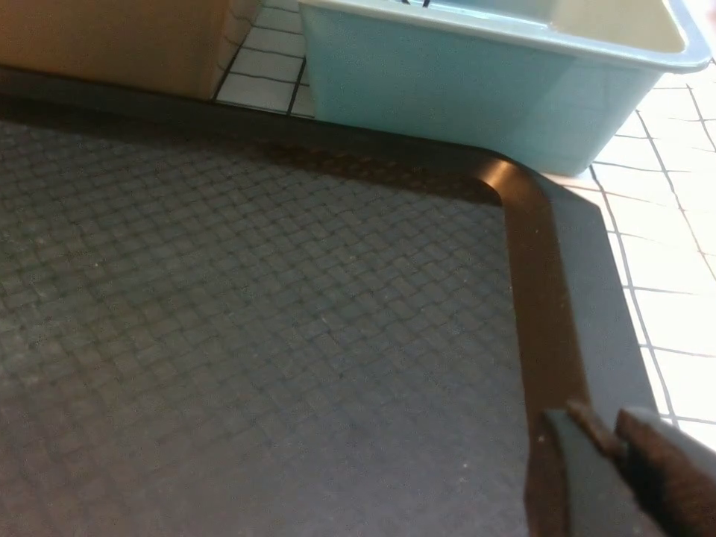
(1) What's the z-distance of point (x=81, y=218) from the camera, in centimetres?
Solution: Somewhere near 30.3 centimetres.
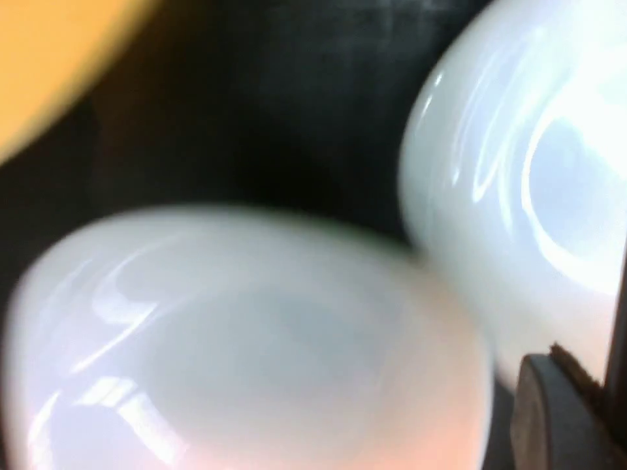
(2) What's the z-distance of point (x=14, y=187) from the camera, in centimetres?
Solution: Somewhere near 16.8 centimetres.
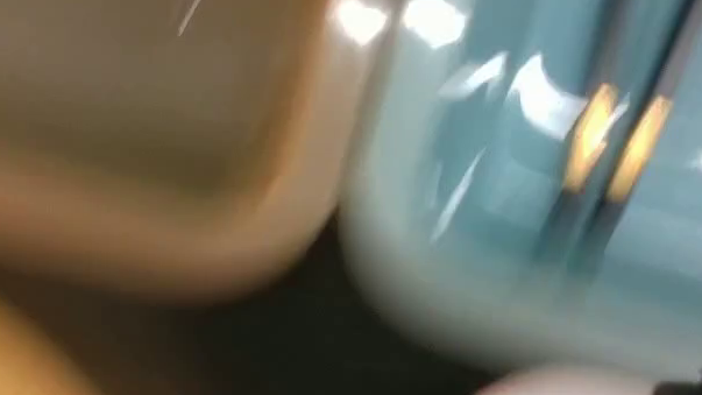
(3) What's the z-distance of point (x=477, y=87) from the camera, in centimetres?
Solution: Somewhere near 32.1 centimetres.
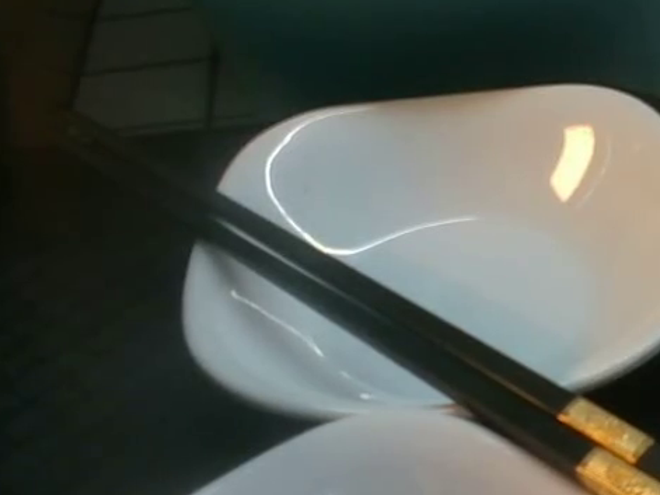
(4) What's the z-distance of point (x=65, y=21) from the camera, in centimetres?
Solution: Somewhere near 41.6 centimetres.
